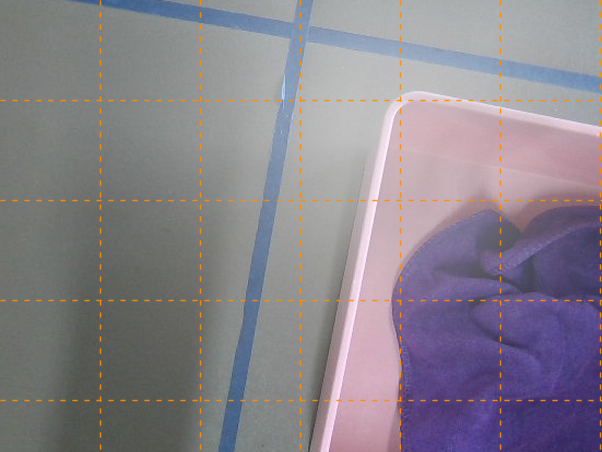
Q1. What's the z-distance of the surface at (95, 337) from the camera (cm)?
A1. About 32.7 centimetres.

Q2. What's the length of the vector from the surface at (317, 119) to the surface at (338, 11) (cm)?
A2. About 7.0 centimetres.

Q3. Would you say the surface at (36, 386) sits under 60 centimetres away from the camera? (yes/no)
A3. Yes.

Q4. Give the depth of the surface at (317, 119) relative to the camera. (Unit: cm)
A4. About 32.5 centimetres.

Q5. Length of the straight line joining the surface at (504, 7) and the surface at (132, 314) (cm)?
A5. About 31.1 centimetres.

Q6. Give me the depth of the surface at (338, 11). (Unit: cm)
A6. About 32.3 centimetres.

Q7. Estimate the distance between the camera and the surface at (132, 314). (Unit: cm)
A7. About 32.7 centimetres.

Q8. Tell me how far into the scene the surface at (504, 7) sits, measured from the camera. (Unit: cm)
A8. About 32.5 centimetres.

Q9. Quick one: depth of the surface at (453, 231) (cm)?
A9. About 32.0 centimetres.

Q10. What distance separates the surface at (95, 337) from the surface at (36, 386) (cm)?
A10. About 5.1 centimetres.

